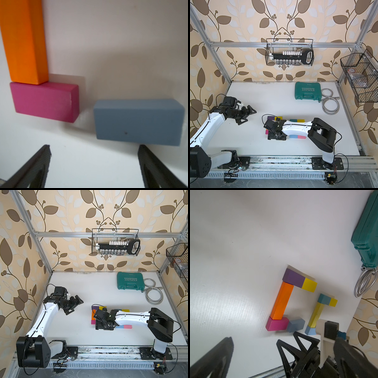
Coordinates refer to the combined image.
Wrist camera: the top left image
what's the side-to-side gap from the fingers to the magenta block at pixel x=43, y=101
1.7 inches left, approximately.
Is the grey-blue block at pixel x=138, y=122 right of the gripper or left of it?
The grey-blue block at pixel x=138, y=122? right.
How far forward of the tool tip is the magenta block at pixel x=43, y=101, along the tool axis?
It's 0.6 inches.
